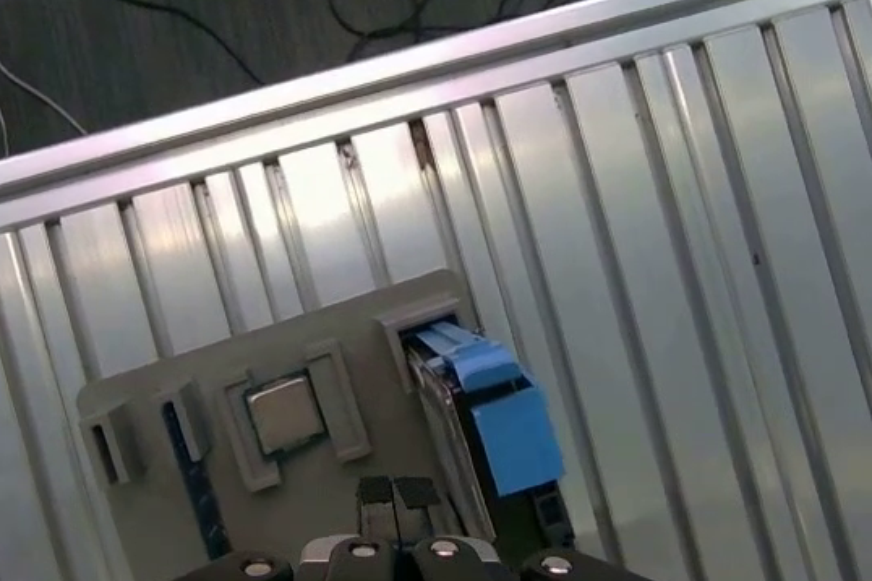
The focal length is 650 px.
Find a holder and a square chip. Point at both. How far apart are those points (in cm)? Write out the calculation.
Holder: at (185, 388), depth ≈ 31.8 cm
Square chip: at (282, 416), depth ≈ 32.0 cm
Difference across the image ≈ 5.0 cm
Depth difference = 32.0 - 31.8 = 0.2 cm
Total distance = √(difference across the image² + depth difference²) = √(5.0² + 0.2²) = 5.0 cm
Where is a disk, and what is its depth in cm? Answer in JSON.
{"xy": [500, 416], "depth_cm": 18.1}
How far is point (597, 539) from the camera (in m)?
0.34
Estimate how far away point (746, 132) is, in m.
0.35
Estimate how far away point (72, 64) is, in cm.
118.6
